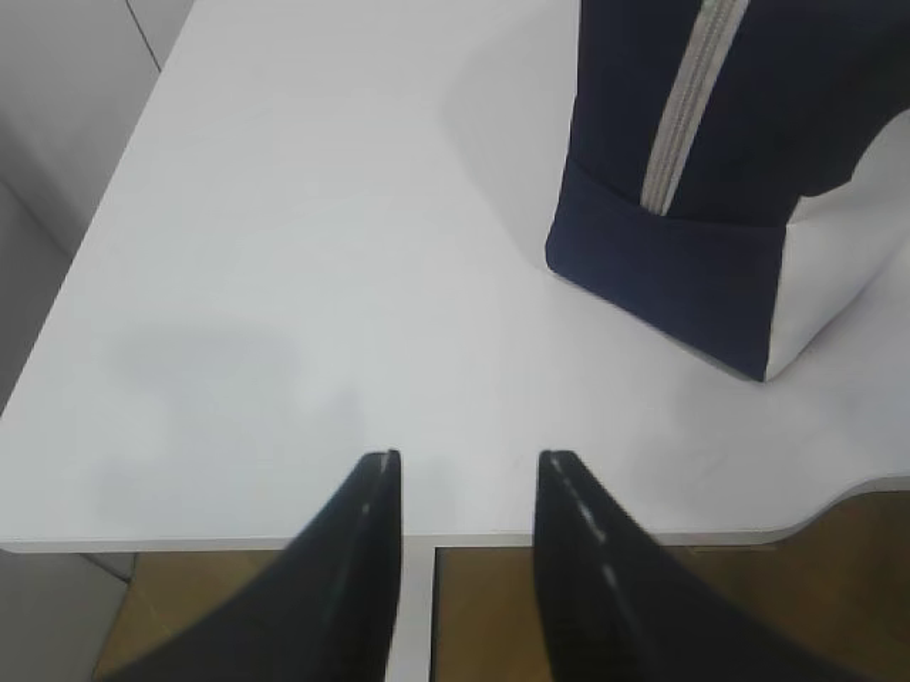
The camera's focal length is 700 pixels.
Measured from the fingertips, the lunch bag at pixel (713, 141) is 177 mm away.
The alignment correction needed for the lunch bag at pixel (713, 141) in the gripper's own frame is 85 mm to the right and 46 mm up.
